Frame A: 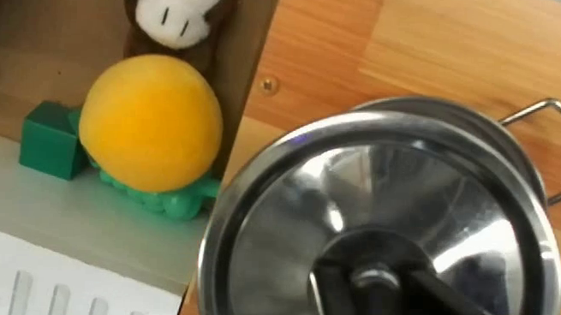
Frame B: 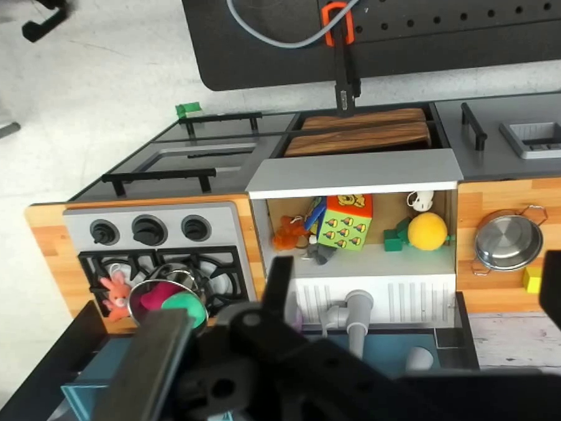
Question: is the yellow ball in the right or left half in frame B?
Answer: Right.

